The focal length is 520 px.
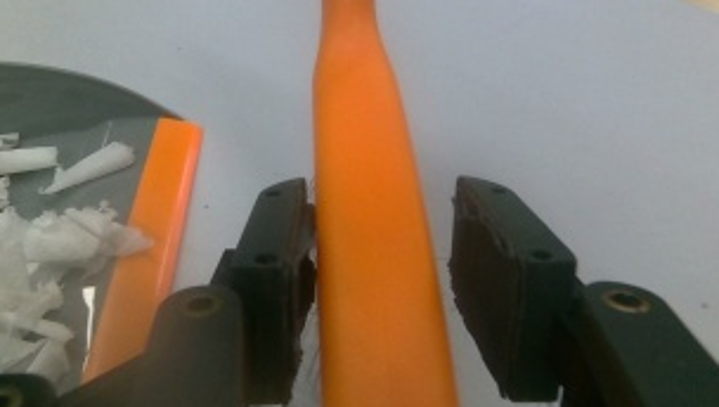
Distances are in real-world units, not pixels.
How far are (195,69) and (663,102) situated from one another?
208mm

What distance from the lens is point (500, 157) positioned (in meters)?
0.20

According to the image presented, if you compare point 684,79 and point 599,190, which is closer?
point 599,190

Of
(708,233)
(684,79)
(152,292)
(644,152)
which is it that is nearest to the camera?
(152,292)

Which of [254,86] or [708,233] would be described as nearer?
[708,233]

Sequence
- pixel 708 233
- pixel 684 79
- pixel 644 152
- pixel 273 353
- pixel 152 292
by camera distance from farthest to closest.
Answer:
1. pixel 684 79
2. pixel 644 152
3. pixel 708 233
4. pixel 152 292
5. pixel 273 353

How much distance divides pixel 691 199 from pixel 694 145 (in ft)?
0.10

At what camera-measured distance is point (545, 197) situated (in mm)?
194

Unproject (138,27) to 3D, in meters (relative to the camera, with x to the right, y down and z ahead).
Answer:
(-0.108, -0.086, 0.242)

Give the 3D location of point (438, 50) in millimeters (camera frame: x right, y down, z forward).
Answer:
(37, -72, 243)

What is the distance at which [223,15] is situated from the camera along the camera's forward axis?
25.2cm

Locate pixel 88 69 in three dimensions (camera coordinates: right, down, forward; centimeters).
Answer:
(-12.1, -6.0, 22.3)

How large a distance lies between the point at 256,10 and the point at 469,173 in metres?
0.14

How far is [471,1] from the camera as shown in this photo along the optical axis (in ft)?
0.89

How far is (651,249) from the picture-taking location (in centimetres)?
18.3

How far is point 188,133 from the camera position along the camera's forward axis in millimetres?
191

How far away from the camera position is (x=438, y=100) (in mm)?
222

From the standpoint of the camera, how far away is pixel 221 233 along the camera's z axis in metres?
0.18

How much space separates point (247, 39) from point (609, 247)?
0.587 feet

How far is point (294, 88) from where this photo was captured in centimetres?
22.2

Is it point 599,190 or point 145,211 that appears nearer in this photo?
point 145,211

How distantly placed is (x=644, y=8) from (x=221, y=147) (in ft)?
0.76

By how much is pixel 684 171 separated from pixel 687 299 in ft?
0.20
